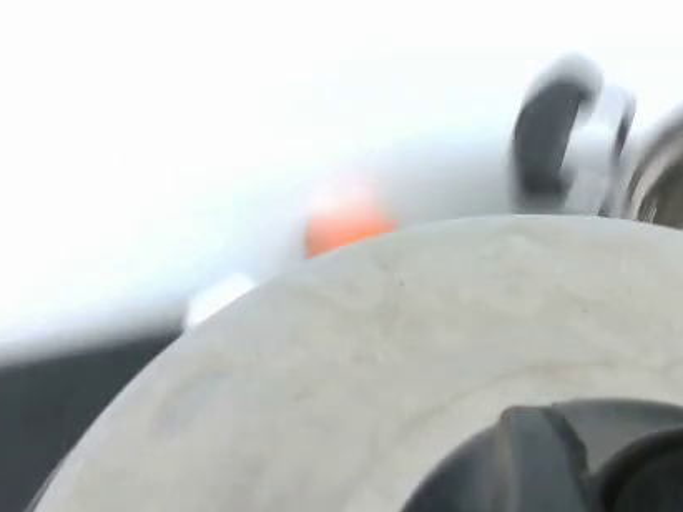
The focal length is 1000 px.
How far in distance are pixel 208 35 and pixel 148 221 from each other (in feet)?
0.35

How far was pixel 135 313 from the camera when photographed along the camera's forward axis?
1.793ft

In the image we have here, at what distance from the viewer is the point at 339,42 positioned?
18.81 inches

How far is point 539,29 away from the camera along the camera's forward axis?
500 millimetres

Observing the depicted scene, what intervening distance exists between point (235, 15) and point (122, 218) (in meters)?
0.12

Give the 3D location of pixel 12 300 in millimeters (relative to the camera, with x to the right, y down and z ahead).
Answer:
(-172, 23, 526)

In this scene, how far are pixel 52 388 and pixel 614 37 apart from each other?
336mm

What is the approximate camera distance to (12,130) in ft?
1.53

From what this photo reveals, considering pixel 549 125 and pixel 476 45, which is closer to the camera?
pixel 549 125

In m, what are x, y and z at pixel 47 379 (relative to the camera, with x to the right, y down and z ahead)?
(-0.149, 0.063, 0.512)

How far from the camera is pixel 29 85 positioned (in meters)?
0.45

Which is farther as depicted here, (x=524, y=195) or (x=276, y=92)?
(x=276, y=92)

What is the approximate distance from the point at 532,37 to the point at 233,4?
15.3 cm

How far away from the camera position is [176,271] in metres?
0.54

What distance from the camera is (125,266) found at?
529 millimetres

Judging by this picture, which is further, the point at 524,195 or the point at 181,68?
the point at 181,68

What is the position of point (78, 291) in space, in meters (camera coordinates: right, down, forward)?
(-0.139, 0.019, 0.532)

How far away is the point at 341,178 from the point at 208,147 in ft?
0.24

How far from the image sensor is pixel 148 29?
0.45m

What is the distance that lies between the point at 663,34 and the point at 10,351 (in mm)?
377

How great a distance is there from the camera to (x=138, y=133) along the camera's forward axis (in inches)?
18.99
